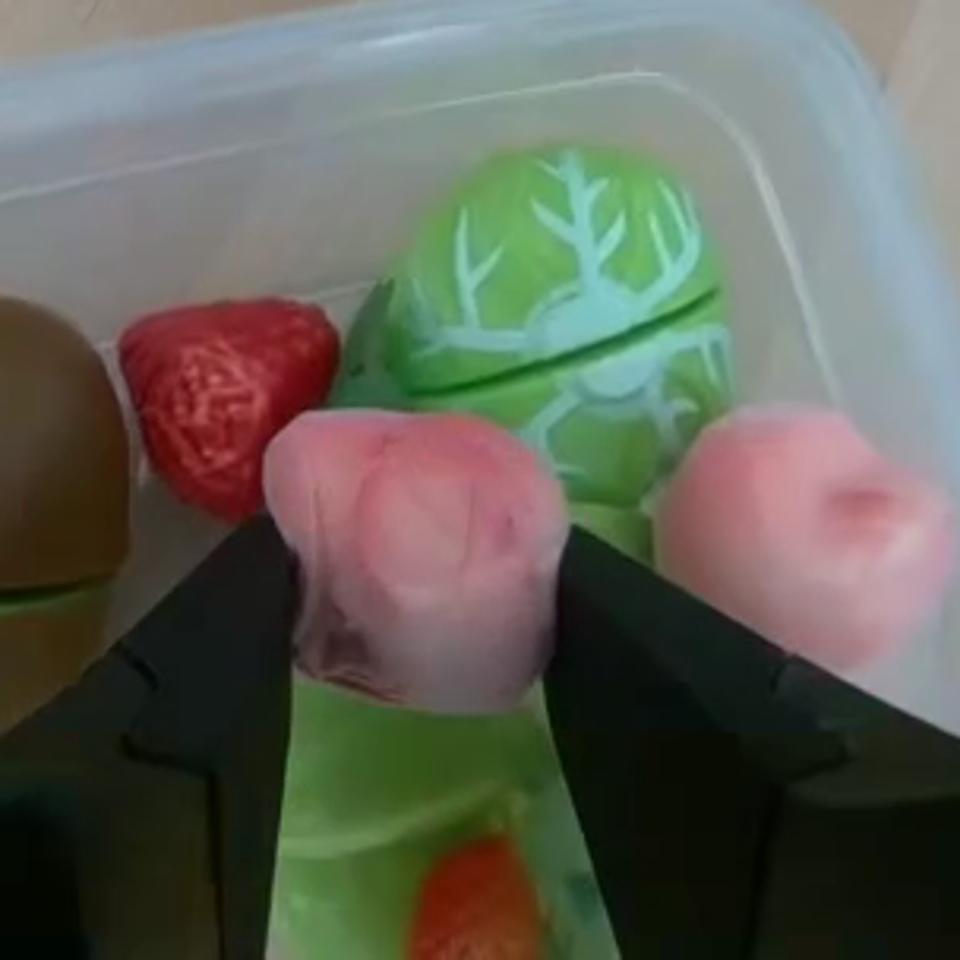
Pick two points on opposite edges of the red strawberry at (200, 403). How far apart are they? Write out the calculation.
Real span ≈ 2.7 cm
Endpoints: (158, 476), (262, 299)
Span in pixels = √((262 - 158)² + (476 - 299)²) = 205 px
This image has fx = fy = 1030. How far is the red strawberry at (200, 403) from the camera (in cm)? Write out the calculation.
Distance from the camera = focal length × real span / span in pixels = 1030 × 2.7 / 205 = 13.6 cm
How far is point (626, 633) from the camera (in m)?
0.080
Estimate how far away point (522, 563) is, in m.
0.096
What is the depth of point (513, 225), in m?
0.128
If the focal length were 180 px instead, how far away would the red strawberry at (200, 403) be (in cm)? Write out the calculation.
Distance from the camera = focal length × real span / span in pixels = 180 × 2.7 / 205 = 2.4 cm
